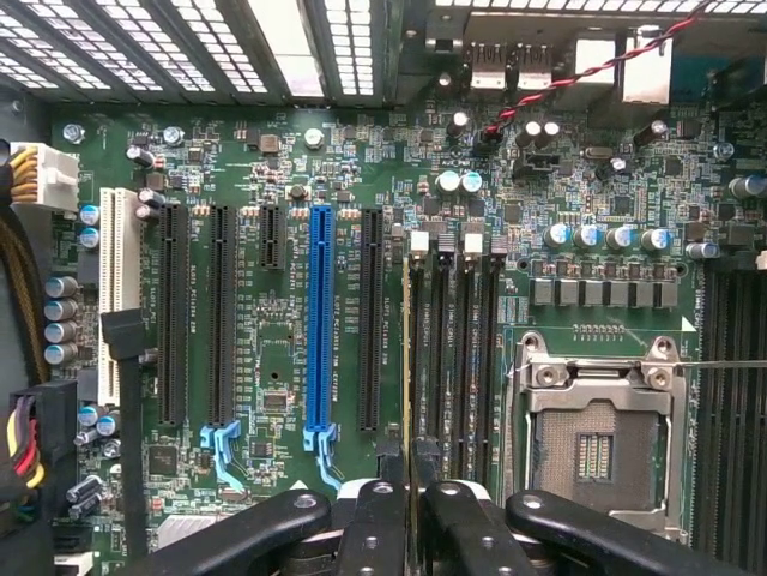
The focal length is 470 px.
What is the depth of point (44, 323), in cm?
19.2
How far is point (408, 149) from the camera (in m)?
0.196
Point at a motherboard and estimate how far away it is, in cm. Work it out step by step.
Pixel: (357, 282)
Opposite edges: (73, 339), (701, 329)
Size in pixels = √((701 - 73)² + (339 - 329)²) = 628 px
Real size ≈ 26.5 cm
Depth = focal length · real size / size in pixels = 470 · 26.5 / 628 = 19.8 cm
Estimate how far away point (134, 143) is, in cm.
19.4
